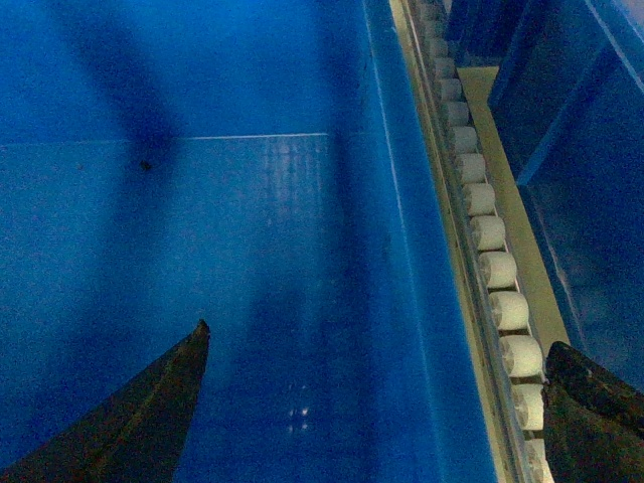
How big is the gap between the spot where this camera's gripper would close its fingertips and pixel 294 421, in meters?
0.177

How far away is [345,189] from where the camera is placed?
34.1 centimetres

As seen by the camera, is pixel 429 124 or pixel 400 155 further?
pixel 429 124

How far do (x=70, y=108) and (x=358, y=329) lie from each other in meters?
0.292

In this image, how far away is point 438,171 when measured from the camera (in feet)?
1.222

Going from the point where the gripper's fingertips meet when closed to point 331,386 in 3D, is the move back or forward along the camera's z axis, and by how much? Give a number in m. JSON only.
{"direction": "forward", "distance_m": 0.163}

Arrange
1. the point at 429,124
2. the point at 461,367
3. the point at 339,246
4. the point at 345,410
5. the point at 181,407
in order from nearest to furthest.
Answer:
the point at 181,407, the point at 461,367, the point at 345,410, the point at 339,246, the point at 429,124

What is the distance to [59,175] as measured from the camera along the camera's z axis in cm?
34.6

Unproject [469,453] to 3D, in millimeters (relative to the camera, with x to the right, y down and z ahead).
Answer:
(35, 50, 97)

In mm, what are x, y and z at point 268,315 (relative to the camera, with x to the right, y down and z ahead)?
(-42, 47, 288)

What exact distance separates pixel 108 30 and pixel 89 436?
28.8cm

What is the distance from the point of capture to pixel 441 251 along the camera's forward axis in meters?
0.129

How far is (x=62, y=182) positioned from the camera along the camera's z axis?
0.342m

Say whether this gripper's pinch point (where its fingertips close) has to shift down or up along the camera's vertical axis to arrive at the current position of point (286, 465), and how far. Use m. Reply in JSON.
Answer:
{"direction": "down", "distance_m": 0.107}

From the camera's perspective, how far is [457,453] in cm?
9.8

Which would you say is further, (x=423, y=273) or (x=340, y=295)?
(x=340, y=295)

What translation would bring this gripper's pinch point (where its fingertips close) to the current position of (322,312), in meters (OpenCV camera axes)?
(-0.013, 0.023, 0.189)

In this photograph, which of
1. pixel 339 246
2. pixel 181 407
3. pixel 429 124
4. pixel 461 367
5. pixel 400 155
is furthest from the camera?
pixel 429 124

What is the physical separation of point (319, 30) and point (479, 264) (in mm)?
212

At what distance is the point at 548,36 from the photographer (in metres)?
0.299

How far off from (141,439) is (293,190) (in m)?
0.283

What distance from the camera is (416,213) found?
0.451 feet

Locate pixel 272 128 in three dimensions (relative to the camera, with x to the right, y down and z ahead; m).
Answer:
(-0.050, -0.109, 0.362)

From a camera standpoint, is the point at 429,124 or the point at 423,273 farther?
the point at 429,124

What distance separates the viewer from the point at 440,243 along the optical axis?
0.131 meters

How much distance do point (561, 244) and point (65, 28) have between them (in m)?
0.388

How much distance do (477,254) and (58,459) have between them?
31.7cm
